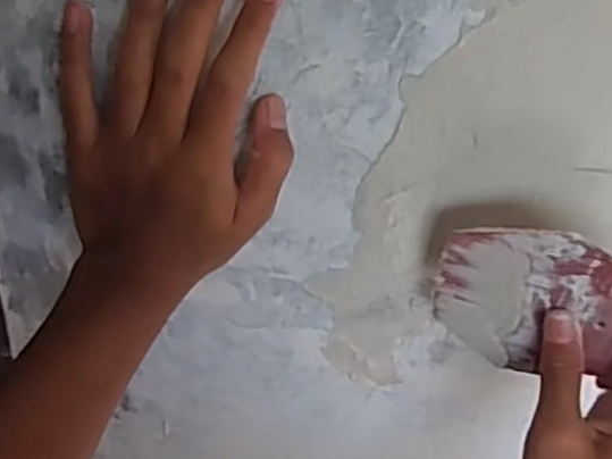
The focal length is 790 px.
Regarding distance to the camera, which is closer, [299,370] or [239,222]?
[239,222]

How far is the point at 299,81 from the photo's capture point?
0.361m

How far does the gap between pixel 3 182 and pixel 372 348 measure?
0.232 m

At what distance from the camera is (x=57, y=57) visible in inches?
13.80

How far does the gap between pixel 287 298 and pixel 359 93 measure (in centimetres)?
14.0

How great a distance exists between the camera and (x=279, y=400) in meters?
0.514

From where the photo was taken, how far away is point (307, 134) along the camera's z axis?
1.242 feet

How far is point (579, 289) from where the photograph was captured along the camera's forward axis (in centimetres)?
37.9

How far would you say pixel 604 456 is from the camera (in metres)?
0.375

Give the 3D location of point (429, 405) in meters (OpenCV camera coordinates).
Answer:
(0.082, 0.116, 0.521)

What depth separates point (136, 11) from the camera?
327mm

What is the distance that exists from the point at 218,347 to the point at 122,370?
0.107m

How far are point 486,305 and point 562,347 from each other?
0.043 meters

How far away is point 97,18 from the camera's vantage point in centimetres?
33.8

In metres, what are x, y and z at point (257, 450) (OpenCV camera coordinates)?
(-0.034, 0.155, 0.553)

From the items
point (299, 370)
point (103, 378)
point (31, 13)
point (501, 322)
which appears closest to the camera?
point (31, 13)

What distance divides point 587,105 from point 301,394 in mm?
254

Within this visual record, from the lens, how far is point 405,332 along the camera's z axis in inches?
18.71

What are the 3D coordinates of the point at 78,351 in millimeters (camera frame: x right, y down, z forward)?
(-107, 58, 371)

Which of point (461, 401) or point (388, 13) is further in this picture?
point (461, 401)

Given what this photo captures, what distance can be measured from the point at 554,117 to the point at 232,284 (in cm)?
19.5

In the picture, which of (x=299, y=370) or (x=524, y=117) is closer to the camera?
(x=524, y=117)

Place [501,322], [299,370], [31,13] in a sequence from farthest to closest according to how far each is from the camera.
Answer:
[299,370] → [501,322] → [31,13]
